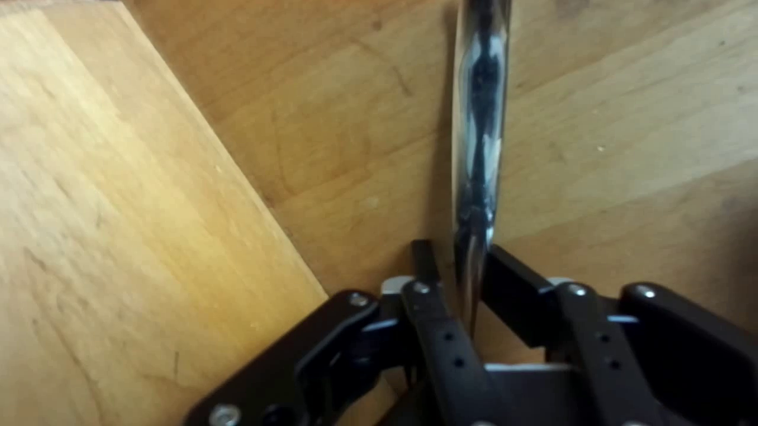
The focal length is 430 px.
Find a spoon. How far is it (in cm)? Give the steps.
Location: (481, 113)
Endpoints: (452, 164), (498, 167)
Size in pixels = √((498 - 452)² + (167 - 164)²) = 46 px
Physical size ≈ 1.4 cm
Distance = focal length × physical size / size in pixels = 430 × 1.4 / 46 = 13.1 cm
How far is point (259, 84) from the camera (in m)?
0.148
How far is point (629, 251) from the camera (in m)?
0.153
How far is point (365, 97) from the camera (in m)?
0.144
